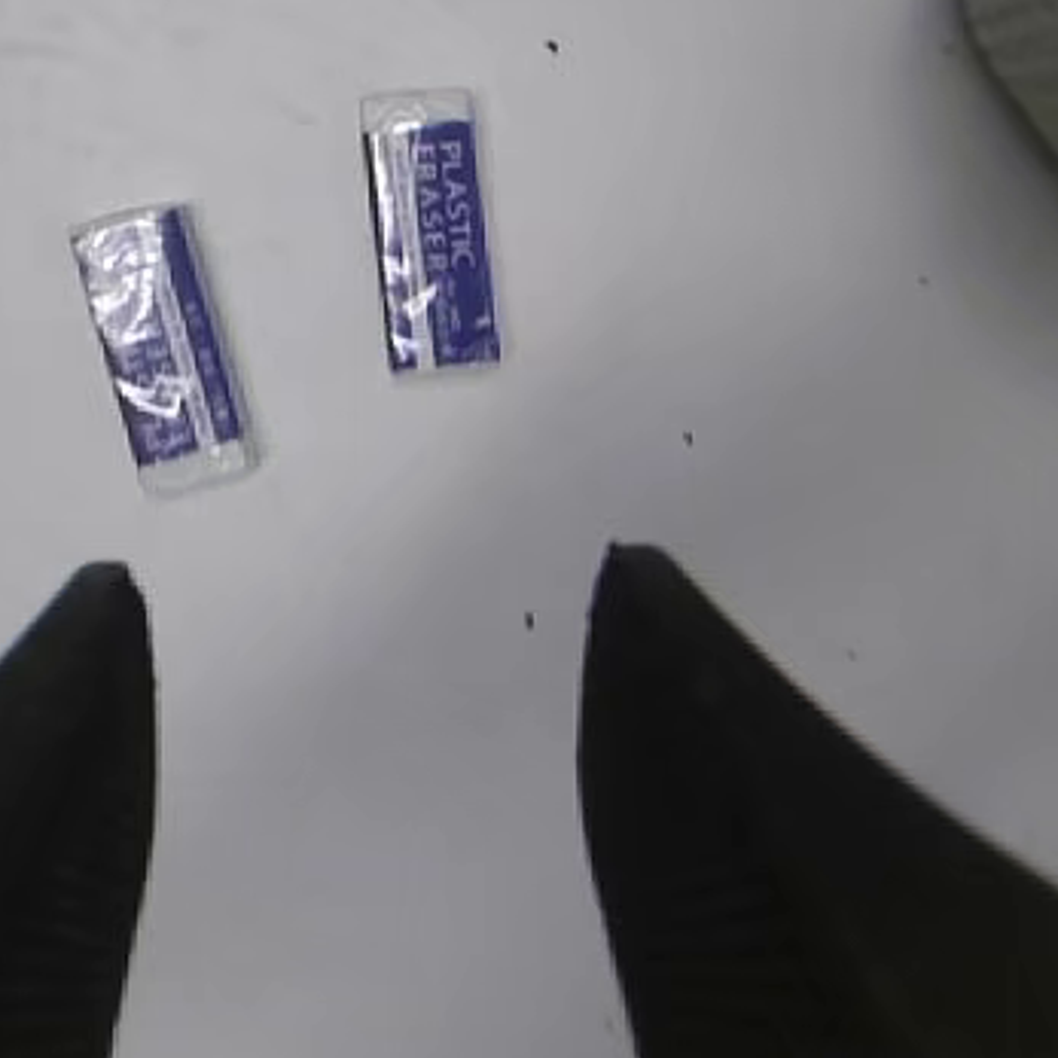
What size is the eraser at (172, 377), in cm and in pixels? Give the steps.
Real size ≈ 5.0 cm
Edge pixels: (125, 211), (203, 483)
Size in the image = √((203 - 125)² + (483 - 211)²) = 283 px
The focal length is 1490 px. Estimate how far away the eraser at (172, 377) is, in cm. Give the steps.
Depth = focal length × real size / size in the image = 1490 × 5.0 / 283 = 26.3 cm
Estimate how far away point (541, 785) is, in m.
0.279
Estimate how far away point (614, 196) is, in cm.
26.6
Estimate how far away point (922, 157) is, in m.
0.265
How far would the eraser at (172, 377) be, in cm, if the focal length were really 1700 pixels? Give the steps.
Depth = focal length × real size / size in the image = 1700 × 5.0 / 283 = 30.0 cm
